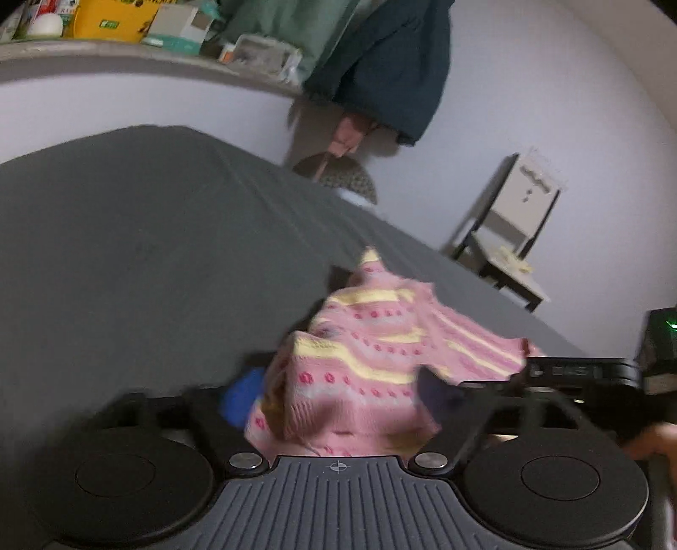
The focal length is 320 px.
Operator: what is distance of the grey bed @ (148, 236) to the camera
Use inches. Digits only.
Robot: 9.5
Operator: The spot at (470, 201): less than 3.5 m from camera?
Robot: Yes.
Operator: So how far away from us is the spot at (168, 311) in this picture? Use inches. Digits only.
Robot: 7.7
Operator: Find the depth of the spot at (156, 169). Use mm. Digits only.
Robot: 339
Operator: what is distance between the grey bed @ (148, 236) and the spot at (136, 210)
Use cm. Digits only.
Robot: 4.9
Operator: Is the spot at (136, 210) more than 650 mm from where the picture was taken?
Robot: No.
